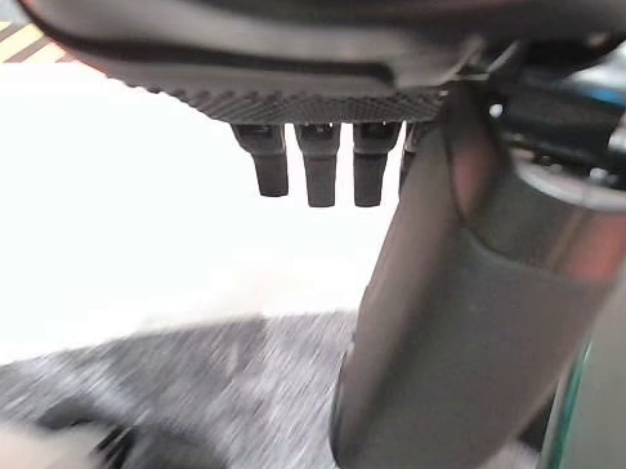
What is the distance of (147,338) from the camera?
0.474m

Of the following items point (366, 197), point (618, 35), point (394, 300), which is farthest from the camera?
point (366, 197)

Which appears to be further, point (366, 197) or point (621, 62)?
point (366, 197)

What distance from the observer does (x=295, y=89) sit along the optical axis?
0.066m

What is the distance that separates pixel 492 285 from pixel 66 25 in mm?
72

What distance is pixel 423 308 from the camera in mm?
69

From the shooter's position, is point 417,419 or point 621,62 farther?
point 417,419

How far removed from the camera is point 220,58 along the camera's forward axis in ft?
0.190

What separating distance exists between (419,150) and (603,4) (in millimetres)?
37

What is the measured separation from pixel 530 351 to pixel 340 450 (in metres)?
0.061

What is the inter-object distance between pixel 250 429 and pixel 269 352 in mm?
89

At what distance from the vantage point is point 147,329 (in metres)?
0.477

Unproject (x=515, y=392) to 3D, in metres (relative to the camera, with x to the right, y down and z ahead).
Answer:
(0.036, 0.028, 0.069)

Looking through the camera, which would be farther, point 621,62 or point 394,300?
point 394,300

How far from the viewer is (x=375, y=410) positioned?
88mm

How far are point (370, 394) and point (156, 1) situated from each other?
0.082 m

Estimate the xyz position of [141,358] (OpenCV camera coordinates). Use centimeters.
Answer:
(-19.6, 14.2, 46.4)

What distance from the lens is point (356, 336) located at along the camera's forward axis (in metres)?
0.099

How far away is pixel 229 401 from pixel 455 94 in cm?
48.4

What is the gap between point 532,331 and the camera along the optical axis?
6.1cm

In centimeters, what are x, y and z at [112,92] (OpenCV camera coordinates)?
(-29.4, -21.0, 58.5)

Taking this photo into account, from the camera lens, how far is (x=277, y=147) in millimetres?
149

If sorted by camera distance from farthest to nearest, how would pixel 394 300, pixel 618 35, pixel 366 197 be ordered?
1. pixel 366 197
2. pixel 394 300
3. pixel 618 35
